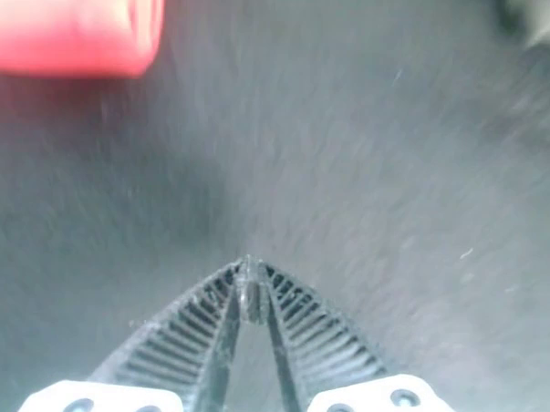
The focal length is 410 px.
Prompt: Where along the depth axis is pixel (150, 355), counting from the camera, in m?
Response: 0.088

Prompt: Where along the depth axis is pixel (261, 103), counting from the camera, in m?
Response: 0.168

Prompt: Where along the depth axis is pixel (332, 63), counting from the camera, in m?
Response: 0.171

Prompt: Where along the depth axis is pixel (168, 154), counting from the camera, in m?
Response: 0.164

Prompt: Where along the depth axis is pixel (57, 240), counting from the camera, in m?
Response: 0.157

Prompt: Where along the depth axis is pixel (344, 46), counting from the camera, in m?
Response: 0.172

